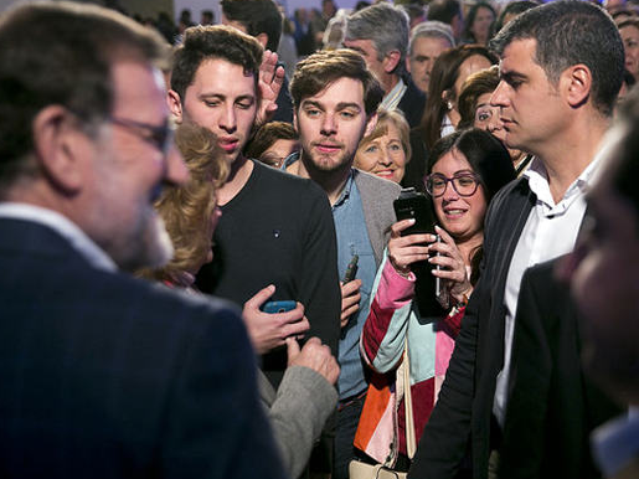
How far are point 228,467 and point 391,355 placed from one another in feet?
5.91

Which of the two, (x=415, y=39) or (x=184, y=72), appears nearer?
(x=184, y=72)

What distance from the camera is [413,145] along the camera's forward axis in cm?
426

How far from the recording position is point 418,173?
4143 mm

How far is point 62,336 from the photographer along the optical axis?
0.98 meters

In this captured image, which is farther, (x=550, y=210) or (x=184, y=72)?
(x=184, y=72)

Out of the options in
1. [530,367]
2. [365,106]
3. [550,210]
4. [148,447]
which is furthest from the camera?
[365,106]

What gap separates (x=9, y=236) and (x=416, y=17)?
32.2 feet

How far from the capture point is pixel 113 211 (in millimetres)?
1104

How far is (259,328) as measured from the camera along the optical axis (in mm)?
2214

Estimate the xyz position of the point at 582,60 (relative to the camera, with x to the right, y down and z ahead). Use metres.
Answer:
(0.75, -0.51, 2.37)

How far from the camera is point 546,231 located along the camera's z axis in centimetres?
227

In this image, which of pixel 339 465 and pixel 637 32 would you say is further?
pixel 637 32

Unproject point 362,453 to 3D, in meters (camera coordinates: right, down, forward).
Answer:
(0.15, 0.76, 2.93)

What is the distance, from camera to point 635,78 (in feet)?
17.2

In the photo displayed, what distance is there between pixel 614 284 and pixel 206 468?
0.52 metres

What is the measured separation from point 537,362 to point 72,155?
1.23 meters

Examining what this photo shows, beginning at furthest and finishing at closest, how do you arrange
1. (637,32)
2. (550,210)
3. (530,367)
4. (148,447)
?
(637,32), (550,210), (530,367), (148,447)

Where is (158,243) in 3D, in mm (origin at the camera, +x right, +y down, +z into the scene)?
(-234, 6, 1197)

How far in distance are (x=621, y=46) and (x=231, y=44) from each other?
4.04ft

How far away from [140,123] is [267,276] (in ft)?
4.43

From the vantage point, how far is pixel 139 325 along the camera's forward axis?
1.00 m

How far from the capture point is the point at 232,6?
5063mm
